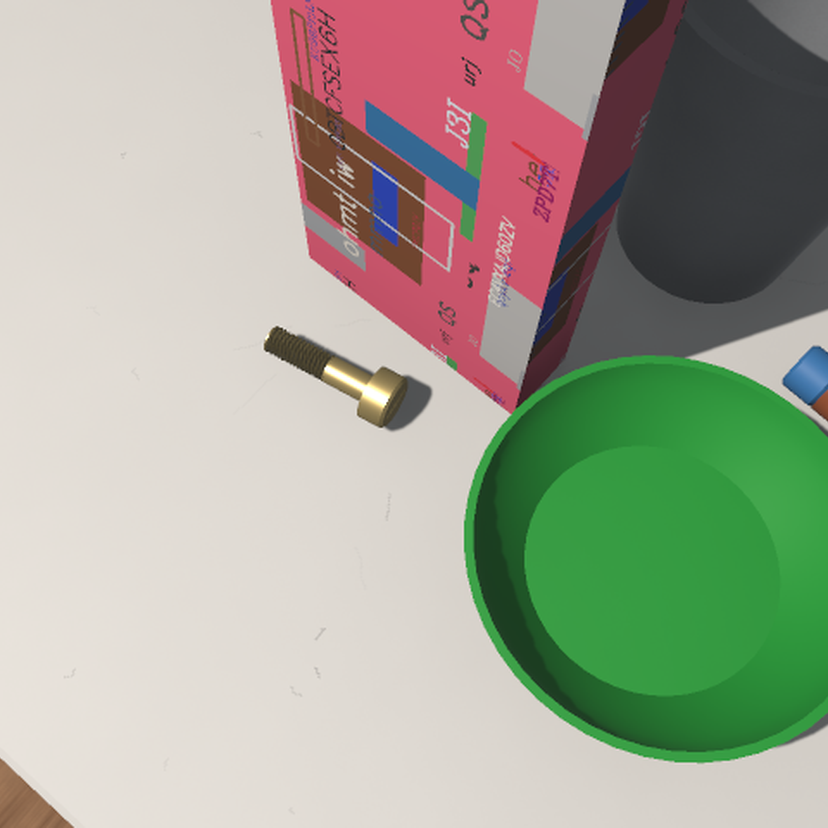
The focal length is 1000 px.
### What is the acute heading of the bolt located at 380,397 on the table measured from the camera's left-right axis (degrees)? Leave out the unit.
30

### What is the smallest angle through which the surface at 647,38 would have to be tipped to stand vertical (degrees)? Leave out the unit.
0

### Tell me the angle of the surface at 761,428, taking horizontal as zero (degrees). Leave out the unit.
56

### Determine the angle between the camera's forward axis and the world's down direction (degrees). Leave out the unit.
23

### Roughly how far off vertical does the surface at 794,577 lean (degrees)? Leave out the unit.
41

